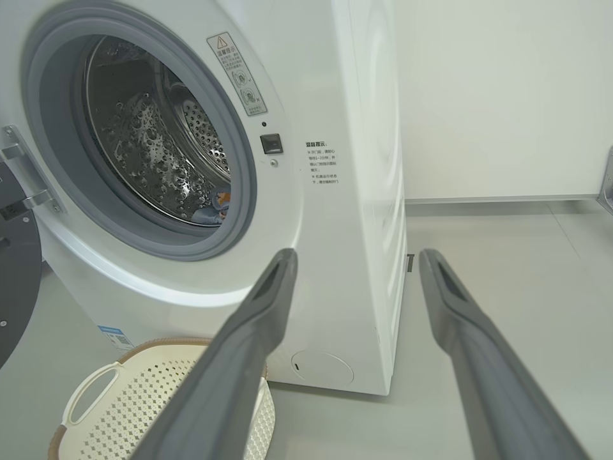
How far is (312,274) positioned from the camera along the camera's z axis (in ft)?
1.33

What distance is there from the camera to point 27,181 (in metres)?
0.49

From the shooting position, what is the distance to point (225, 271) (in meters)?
0.48

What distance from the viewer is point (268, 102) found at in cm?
32.0

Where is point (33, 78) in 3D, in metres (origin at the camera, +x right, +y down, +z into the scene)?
(-0.332, -0.185, 0.400)

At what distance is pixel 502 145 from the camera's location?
2.762 feet

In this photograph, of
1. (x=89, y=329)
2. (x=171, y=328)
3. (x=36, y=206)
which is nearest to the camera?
(x=36, y=206)

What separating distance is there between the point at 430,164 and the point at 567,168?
40.4cm

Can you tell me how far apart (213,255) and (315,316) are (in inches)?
6.85

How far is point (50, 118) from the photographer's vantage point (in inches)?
17.62

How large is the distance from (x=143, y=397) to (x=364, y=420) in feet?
1.31

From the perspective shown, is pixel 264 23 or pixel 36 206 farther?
pixel 36 206

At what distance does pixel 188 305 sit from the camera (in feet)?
1.73

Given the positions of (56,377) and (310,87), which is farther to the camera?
(56,377)

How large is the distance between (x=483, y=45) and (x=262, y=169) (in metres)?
0.73

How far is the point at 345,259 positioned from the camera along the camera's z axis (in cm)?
37.8

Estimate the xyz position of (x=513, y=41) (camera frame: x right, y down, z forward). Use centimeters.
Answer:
(51.5, -47.6, 70.7)

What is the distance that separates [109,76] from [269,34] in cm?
39.1

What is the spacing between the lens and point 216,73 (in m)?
0.32

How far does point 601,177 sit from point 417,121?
0.58m

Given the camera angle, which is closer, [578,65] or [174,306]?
[174,306]

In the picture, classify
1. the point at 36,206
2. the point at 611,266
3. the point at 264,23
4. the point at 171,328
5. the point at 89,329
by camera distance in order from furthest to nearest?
the point at 89,329 > the point at 611,266 > the point at 171,328 > the point at 36,206 > the point at 264,23

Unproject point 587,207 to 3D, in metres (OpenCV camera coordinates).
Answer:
(0.909, -0.074, 0.891)
